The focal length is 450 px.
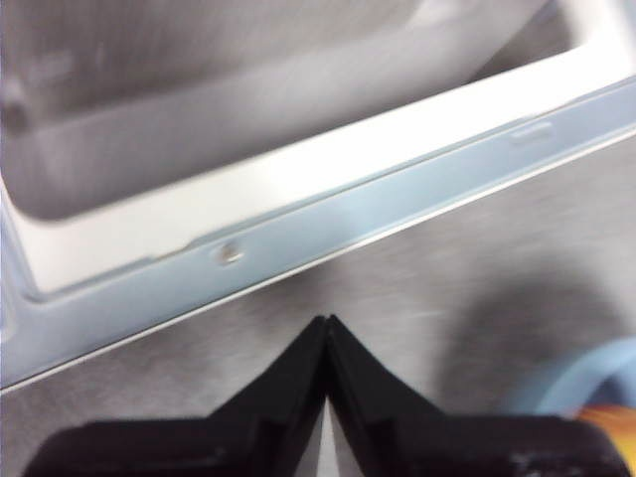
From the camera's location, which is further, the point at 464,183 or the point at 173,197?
the point at 464,183

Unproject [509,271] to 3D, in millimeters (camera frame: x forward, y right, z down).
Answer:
(222, 90, 16)

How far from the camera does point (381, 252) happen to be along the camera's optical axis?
20.9 centimetres

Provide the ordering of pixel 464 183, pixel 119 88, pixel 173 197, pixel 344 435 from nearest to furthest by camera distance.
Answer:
pixel 344 435 → pixel 173 197 → pixel 464 183 → pixel 119 88

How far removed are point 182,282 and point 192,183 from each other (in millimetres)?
33

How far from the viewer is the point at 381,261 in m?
0.208

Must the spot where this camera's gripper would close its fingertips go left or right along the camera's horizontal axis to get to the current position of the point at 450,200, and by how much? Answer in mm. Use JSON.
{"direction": "right", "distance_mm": 47}

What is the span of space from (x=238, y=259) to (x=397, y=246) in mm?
88

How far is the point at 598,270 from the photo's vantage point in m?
0.234

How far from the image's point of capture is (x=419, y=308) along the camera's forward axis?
0.686 feet

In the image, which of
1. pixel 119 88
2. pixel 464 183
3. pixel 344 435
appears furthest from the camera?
pixel 119 88

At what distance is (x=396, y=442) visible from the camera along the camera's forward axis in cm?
5.3

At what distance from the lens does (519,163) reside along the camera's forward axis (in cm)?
17.8

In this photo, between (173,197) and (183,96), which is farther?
(183,96)

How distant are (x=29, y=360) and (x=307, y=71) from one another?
0.530 feet

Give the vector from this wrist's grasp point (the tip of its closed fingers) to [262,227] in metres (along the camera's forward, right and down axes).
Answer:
(0.020, -0.021, -0.031)

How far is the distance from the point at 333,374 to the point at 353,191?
7.5 centimetres

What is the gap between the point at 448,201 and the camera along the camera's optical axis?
0.555 feet

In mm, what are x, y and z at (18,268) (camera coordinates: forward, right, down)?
(134, -91, 9)

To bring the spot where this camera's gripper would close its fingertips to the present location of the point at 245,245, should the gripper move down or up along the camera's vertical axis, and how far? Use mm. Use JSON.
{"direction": "up", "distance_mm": 25}

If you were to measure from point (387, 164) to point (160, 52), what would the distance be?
115mm

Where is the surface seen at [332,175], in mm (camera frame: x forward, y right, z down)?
(161, 2, -23)

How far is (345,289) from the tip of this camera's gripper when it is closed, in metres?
0.071

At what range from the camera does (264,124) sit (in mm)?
206

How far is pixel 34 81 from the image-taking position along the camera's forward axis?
0.611 ft

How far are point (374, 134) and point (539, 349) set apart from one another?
136mm
